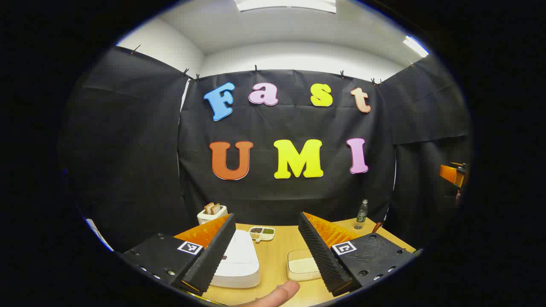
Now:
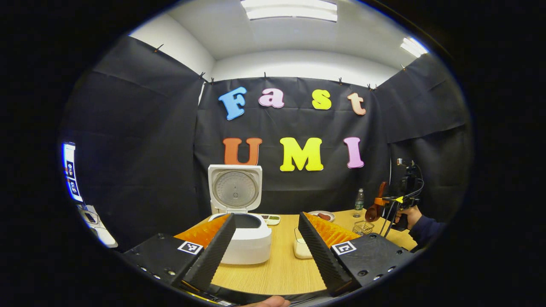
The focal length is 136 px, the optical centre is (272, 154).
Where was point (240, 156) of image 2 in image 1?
[229, 162]
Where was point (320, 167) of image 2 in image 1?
[320, 173]
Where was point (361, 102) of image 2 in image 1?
[365, 98]
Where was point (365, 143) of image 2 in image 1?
[370, 145]
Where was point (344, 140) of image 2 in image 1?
[347, 141]
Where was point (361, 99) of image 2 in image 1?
[365, 95]
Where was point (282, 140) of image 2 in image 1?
[276, 143]
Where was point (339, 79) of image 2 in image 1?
[341, 72]
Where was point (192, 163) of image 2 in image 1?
[178, 170]
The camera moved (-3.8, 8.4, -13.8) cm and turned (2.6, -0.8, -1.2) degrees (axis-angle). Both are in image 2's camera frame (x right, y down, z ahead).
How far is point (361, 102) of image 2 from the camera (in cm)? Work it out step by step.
In image 1: (365, 98)
Lens distortion: too large to triangulate
Estimated depth ≈ 108.1 cm
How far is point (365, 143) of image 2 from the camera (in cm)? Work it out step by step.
In image 1: (370, 145)
Lens distortion: too large to triangulate
Estimated depth ≈ 100.9 cm
